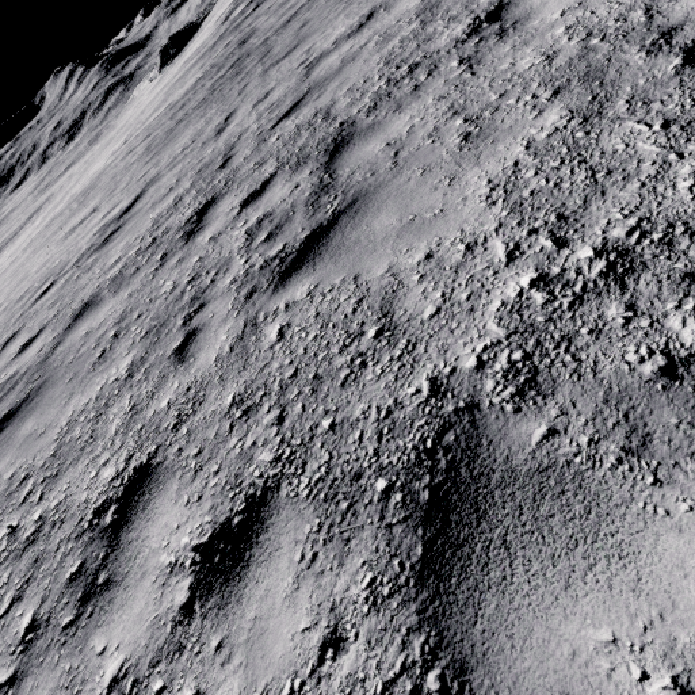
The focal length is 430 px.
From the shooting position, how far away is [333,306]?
117 inches

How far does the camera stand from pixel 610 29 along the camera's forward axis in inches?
131

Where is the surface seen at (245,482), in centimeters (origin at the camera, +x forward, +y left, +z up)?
(241, 57, -75)

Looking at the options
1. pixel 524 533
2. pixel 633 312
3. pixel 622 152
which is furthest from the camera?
pixel 622 152

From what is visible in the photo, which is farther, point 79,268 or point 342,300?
point 79,268

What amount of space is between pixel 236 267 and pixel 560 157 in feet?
9.31

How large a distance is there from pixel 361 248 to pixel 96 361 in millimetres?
3150

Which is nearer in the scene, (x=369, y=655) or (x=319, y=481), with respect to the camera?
(x=369, y=655)

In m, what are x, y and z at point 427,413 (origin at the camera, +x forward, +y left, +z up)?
(2.09, -0.38, -0.32)

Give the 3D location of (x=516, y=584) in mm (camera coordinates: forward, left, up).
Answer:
(1514, -573, -806)

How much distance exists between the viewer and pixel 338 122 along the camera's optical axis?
16.9 feet

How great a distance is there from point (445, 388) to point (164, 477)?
1.89 metres

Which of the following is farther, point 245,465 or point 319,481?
point 245,465

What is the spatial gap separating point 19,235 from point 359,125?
4851 cm

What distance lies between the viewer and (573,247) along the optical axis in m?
2.26

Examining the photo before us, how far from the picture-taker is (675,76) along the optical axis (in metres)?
2.65

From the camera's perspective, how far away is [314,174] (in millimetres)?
4576

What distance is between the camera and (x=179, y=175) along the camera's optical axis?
7.77 m

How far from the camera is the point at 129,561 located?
250 centimetres

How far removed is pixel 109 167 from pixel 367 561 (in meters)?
17.1

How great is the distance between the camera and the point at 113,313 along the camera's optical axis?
5135 millimetres

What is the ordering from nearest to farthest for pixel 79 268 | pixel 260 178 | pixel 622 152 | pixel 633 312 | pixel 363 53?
pixel 633 312, pixel 622 152, pixel 260 178, pixel 363 53, pixel 79 268

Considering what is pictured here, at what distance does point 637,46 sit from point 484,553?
11.6 ft
